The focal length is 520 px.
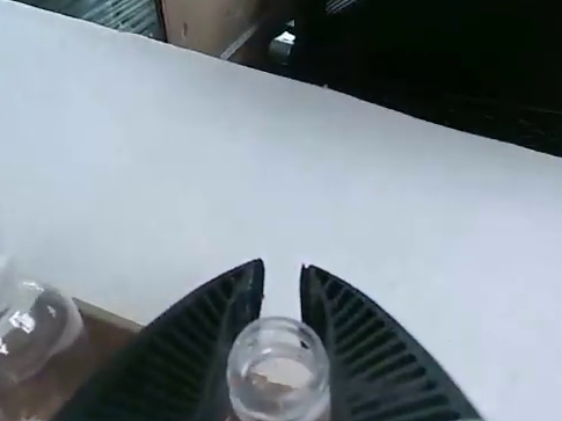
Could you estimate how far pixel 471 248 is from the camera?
1.032 feet

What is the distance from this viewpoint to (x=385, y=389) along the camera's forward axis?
9.2 centimetres

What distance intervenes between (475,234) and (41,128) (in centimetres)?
31.7

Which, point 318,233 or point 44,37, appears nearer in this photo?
point 318,233

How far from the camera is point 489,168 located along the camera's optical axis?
372 millimetres

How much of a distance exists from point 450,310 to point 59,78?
1.190 feet

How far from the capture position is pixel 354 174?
365mm

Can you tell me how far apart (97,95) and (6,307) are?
320mm

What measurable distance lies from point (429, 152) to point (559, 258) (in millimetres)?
119

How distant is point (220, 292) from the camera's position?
121mm

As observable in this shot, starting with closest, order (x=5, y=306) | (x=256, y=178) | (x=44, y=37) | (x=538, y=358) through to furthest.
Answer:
(x=5, y=306) → (x=538, y=358) → (x=256, y=178) → (x=44, y=37)

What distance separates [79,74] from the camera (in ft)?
1.485

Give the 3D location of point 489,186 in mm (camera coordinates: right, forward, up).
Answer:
(145, 357, 17)

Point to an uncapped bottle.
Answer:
[277,375]

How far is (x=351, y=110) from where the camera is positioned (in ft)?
1.383

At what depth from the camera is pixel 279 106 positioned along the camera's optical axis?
16.74 inches

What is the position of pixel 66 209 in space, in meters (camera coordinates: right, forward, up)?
(-0.134, 0.334, 0.001)

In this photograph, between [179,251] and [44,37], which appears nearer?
[179,251]
